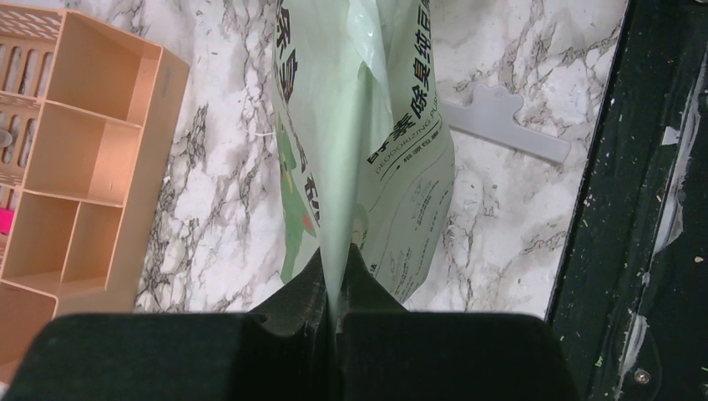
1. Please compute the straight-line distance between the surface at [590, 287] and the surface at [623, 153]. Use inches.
4.8 inches
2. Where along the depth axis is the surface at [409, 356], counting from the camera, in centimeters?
3.2 centimeters
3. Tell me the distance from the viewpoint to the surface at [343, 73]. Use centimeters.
10.2 centimeters
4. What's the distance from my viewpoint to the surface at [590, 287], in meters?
0.313 meters
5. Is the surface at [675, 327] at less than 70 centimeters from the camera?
yes
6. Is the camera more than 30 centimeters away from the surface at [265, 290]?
yes
